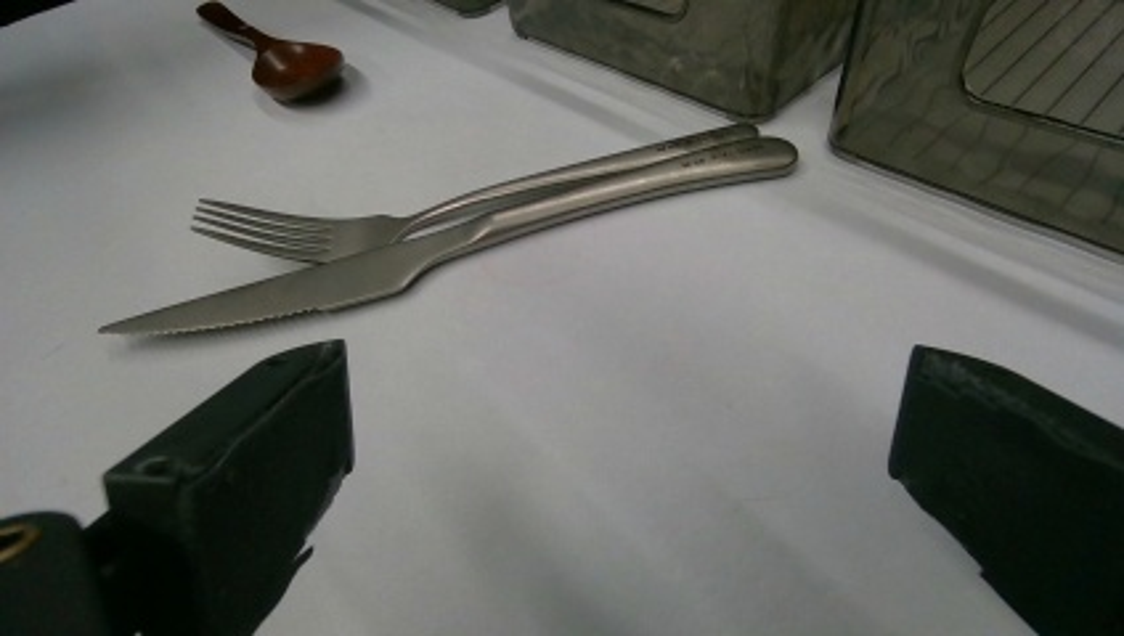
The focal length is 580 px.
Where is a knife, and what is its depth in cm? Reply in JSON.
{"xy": [372, 274], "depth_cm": 18.3}
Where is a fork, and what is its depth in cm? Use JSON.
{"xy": [295, 237], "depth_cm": 20.0}
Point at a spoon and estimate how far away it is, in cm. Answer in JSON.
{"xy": [298, 67], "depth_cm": 26.5}
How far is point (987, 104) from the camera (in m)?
0.155
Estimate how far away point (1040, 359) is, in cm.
13.5
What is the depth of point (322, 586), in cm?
12.5
